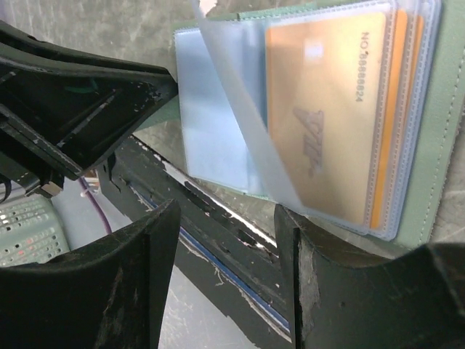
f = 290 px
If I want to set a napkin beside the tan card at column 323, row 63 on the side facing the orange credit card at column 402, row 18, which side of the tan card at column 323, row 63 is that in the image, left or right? Right.
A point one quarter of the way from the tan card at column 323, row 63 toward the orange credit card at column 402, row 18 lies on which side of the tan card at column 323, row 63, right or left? Right.
